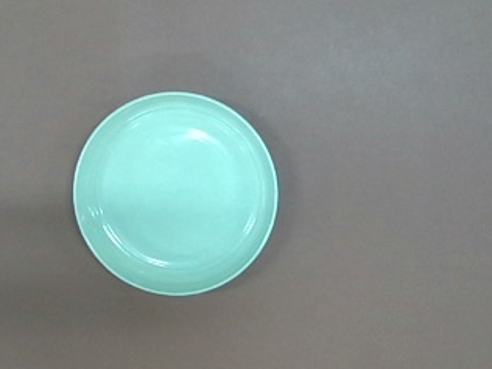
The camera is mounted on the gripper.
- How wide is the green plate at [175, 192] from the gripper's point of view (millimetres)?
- roughly 198 millimetres
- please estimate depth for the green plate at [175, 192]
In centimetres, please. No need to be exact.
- Its depth is about 61 centimetres.
